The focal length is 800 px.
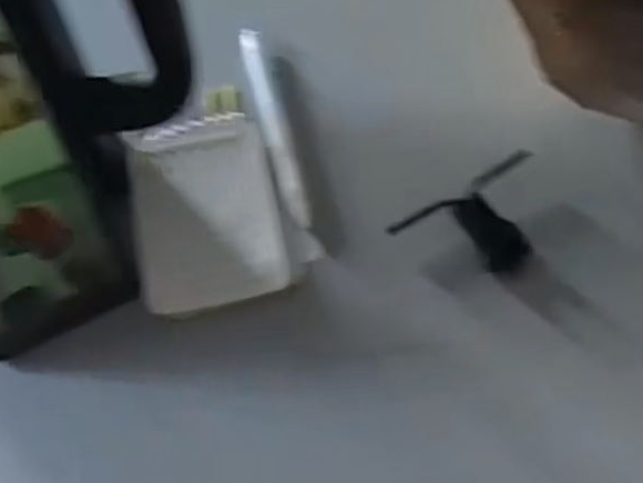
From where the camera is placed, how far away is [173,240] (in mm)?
399

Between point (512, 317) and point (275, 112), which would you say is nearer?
point (512, 317)

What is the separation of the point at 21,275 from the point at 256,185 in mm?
125

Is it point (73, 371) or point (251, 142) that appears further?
point (251, 142)

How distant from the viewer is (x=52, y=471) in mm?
351

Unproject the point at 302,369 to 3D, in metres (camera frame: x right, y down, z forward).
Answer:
(-0.009, 0.059, 0.370)

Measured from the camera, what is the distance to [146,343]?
0.377 m

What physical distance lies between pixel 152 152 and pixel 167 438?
152mm

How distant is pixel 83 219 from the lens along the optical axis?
13.81 inches

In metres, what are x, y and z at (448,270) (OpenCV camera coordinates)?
(0.062, 0.014, 0.391)

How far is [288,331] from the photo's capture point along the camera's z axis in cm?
37.8

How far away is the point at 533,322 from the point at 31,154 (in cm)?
23.4

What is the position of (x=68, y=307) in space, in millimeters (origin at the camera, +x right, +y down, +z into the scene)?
(-117, 31, 374)

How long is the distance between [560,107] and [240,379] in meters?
0.215

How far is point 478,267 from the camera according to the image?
1.284 ft

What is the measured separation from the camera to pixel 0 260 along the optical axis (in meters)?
0.336

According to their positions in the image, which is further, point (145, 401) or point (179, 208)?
point (179, 208)

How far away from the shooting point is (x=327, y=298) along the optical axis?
383 millimetres

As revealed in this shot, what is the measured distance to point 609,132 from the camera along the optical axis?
0.417 m

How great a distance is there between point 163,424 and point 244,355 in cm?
4.8

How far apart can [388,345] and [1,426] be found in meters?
0.179
